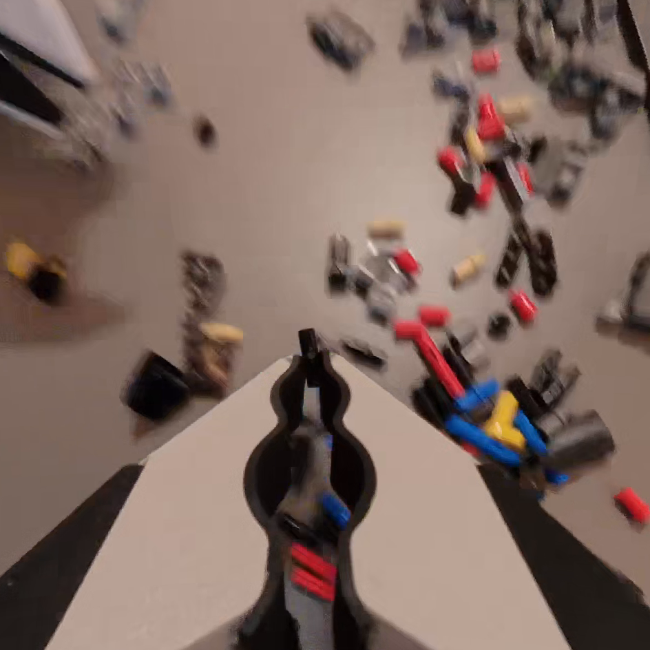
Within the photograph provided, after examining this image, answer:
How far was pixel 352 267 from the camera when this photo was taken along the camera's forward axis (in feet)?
0.65

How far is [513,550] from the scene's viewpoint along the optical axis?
75mm

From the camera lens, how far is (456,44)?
0.24 metres

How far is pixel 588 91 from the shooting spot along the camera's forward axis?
0.23 metres

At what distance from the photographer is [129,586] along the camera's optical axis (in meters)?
0.07

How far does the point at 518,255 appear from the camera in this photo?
0.643ft

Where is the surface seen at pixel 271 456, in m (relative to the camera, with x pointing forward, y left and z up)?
(0.097, 0.010, -0.025)

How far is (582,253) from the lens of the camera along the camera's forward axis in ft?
0.66

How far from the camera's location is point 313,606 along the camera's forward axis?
0.16 meters

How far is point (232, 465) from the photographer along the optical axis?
0.09 metres
